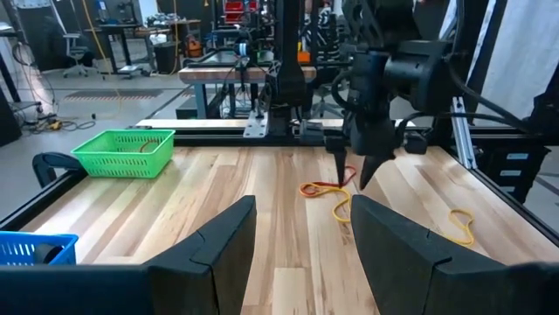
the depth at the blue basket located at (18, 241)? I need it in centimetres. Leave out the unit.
30.3

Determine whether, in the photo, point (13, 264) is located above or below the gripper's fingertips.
below

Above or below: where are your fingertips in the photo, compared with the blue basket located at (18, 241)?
above

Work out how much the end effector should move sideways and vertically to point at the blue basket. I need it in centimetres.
29.4 to the left / 13.1 down

